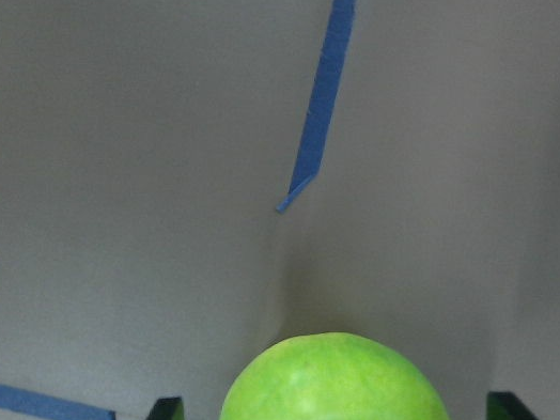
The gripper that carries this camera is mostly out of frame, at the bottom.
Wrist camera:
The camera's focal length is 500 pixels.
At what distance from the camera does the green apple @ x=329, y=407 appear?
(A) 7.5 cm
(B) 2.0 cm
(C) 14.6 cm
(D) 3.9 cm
C
